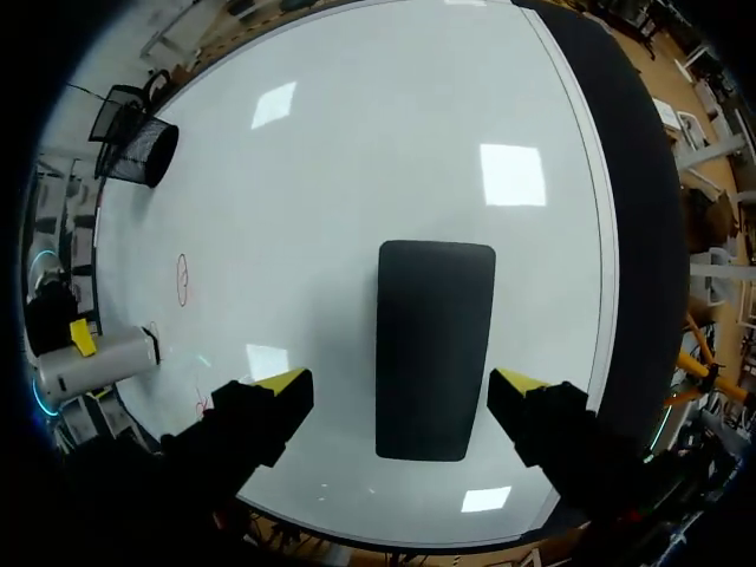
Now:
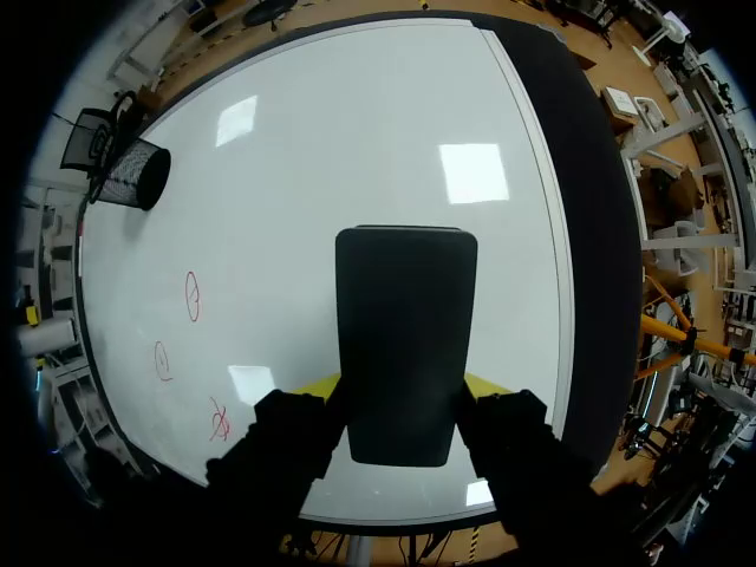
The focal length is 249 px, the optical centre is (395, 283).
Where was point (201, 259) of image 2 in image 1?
[192, 241]
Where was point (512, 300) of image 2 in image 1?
[541, 329]
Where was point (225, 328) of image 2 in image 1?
[208, 318]
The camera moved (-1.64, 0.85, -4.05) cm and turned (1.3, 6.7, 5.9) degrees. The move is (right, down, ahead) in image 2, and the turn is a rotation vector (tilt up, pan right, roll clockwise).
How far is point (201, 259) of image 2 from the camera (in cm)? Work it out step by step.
Same point in image 1: (192, 241)
Lens distortion: too large to triangulate
Estimated depth ≈ 18.2 cm
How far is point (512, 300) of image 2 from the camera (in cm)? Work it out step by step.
Same point in image 1: (541, 329)
Lens distortion: too large to triangulate
Estimated depth ≈ 17.6 cm
